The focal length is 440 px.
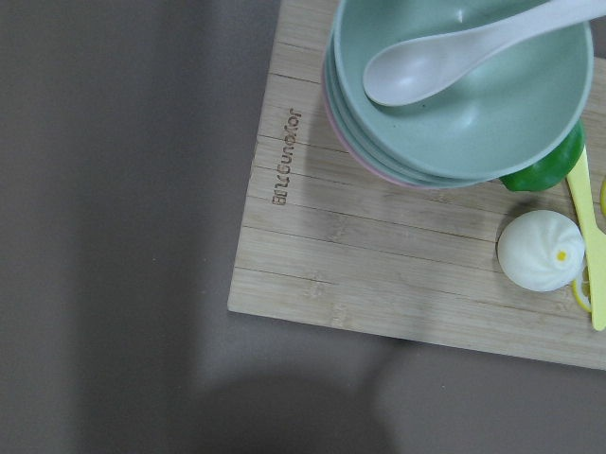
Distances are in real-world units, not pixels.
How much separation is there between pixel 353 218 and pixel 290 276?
64 mm

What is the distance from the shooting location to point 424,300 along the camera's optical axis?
1.097 feet

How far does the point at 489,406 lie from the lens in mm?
358

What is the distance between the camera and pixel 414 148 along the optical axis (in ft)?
0.843

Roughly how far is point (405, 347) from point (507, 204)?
13.6 centimetres

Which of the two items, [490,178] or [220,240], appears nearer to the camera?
[490,178]

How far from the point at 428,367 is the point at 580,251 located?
14.2cm

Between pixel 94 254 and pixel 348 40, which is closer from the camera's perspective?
pixel 348 40

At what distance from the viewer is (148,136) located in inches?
12.82

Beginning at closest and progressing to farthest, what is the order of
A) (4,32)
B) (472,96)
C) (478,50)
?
(478,50) → (472,96) → (4,32)

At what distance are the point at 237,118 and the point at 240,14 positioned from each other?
0.250 ft

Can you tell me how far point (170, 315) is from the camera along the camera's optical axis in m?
0.336

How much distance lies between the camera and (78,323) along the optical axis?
1.088ft

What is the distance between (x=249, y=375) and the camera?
34.3cm

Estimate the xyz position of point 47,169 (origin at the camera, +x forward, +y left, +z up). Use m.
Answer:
(0.322, 0.189, 0.041)

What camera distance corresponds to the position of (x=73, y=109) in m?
0.321

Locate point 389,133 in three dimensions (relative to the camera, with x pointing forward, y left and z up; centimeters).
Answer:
(25.9, -5.1, 5.4)

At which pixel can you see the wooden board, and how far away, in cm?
(379, 265), 33.0 cm

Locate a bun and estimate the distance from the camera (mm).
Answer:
[540,248], 306 mm
